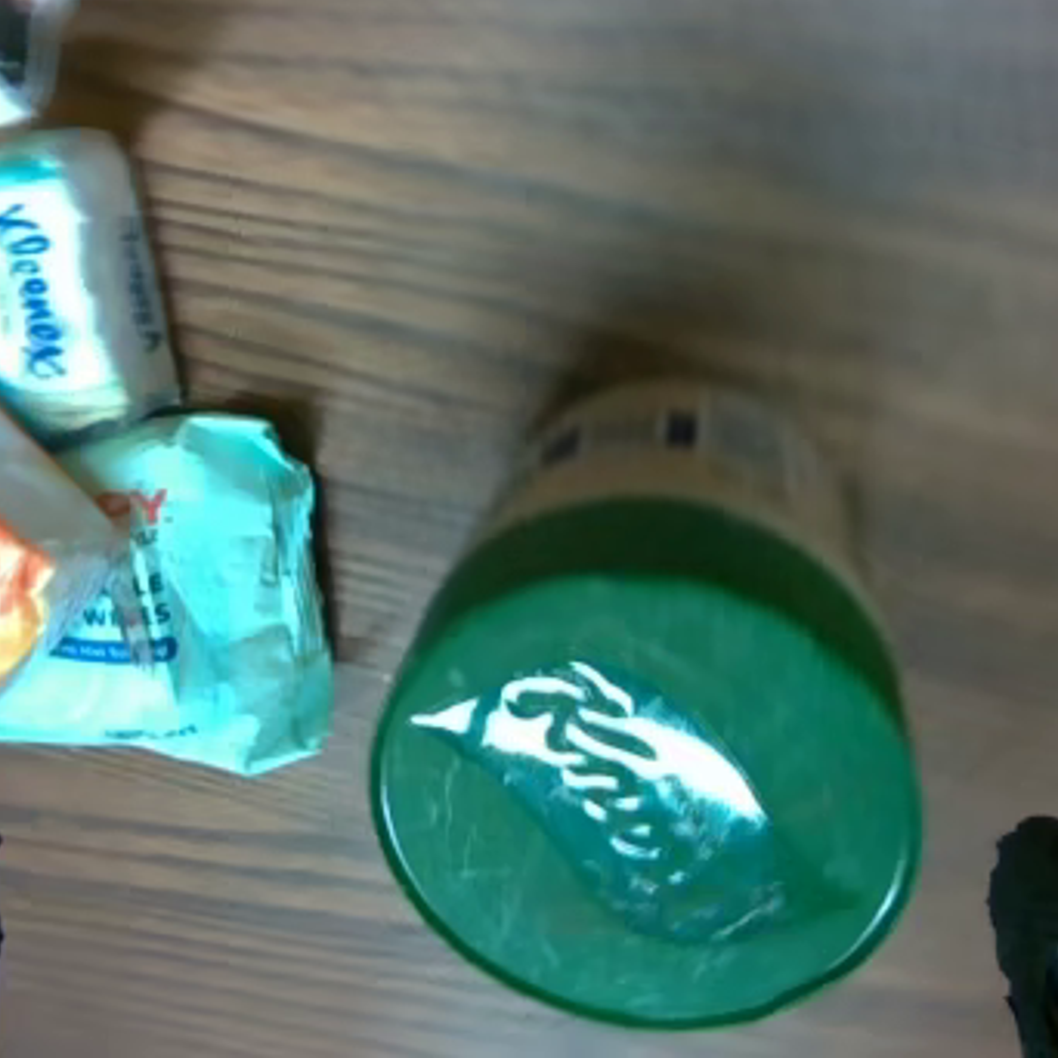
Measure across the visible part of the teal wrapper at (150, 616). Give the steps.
Physical size ≈ 6.3 cm
Opposite edges: (138, 743), (170, 420)
Size in the image = √((170 − 138)² + (743 − 420)²) = 325 px
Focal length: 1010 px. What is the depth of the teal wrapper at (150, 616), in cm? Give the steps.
Depth = focal length × physical size ÷ size in the image = 1010 × 6.3 ÷ 325 = 19.6 cm
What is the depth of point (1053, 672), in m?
0.19
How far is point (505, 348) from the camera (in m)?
0.19
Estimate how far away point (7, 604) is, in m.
0.16
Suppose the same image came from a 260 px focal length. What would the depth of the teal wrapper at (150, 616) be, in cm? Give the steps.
Depth = focal length × physical size ÷ size in the image = 260 × 6.3 ÷ 325 = 5.0 cm
